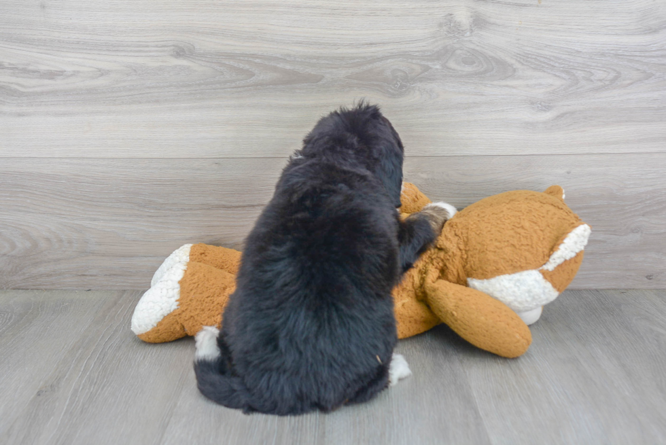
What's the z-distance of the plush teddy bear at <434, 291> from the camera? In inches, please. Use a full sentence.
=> From the lens, the plush teddy bear at <434, 291> is about 22.1 in away.
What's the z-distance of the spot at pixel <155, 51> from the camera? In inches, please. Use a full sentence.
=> From the lens, the spot at pixel <155, 51> is about 25.2 in away.
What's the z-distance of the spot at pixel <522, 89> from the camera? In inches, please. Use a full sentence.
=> From the lens, the spot at pixel <522, 89> is about 25.0 in away.
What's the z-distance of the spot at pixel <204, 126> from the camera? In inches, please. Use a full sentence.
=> From the lens, the spot at pixel <204, 126> is about 25.9 in away.
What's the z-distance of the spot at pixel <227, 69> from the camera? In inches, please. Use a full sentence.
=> From the lens, the spot at pixel <227, 69> is about 25.3 in away.
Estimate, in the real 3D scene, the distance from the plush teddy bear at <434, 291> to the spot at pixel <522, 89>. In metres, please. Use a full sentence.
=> The 3D distance between the plush teddy bear at <434, 291> and the spot at pixel <522, 89> comes to 0.249 m.
